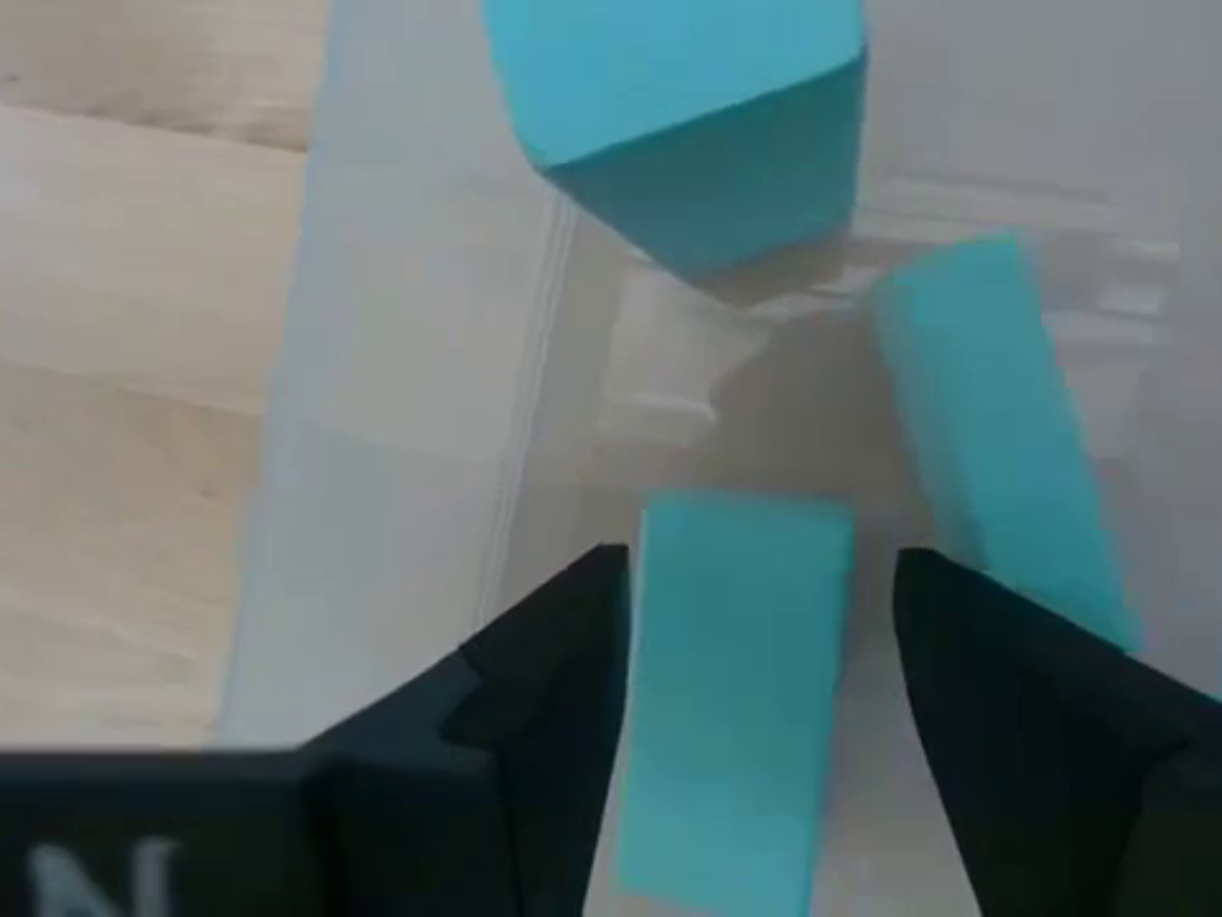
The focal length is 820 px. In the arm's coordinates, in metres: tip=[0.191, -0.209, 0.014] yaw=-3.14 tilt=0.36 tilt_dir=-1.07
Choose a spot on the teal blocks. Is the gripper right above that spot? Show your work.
Teal blocks: pixel (716, 689)
Going straight down, the gripper lands at: (765, 591)
Error right in the picture ≈ -0.006 m
Error up in the picture ≈ -0.011 m
Picture right, in the arm's axes = (cos(yaw), sin(yaw)) = (cos(-3.14), sin(-3.14)) = (-1.000, -0.002)
Picture up, in the arm's axes = (-sin(yaw), cos(yaw)) = (0.002, -1.000)
Move = error right * picture right + error up * picture up = -0.006 * (-1.000, -0.002) + (-0.011) * (0.002, -1.000) = (0.006, 0.011) m
Target = tip + move = (0.191, -0.209) + (0.006, 0.011) = (0.197, -0.198) m
Distance to move = sqrt(0.006^2 + 0.011^2) = 0.013 m
Lined up (within 0.02 m)? 0.013 < 0.02, so yes
